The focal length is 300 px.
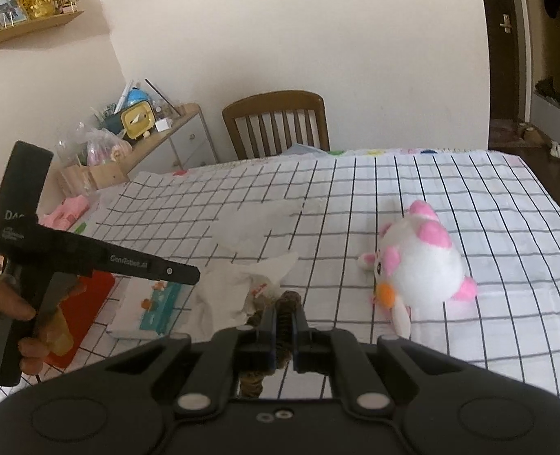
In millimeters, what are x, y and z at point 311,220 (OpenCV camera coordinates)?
(46, -11, 448)

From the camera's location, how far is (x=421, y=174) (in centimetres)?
47.8

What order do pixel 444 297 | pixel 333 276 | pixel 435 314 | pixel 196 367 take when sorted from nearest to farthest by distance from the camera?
pixel 196 367 → pixel 444 297 → pixel 435 314 → pixel 333 276

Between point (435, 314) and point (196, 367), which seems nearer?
point (196, 367)

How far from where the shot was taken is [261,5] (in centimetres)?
96.8

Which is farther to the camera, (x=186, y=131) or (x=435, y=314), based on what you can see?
(x=186, y=131)

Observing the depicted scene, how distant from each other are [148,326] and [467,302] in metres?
0.359

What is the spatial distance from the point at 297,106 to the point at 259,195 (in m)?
0.689

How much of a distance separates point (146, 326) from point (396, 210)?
0.369 m

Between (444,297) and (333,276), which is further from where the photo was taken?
(333,276)

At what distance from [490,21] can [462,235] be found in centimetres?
287.8

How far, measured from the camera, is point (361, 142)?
4.147 ft

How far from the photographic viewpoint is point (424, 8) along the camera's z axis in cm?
84.4

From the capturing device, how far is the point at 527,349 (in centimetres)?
20.1

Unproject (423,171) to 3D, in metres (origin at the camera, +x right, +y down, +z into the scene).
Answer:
(0.251, -0.101, 0.484)

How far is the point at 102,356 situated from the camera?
0.320m

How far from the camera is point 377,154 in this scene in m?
0.566

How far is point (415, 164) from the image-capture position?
1.662ft

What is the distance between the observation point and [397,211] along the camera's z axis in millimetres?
418

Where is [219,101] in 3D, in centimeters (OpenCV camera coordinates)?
(-27.2, -56.6, 126.3)

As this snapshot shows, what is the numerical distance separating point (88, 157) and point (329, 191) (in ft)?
2.696

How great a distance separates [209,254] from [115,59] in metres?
1.314

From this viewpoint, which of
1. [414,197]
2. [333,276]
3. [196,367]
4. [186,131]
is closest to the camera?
[196,367]
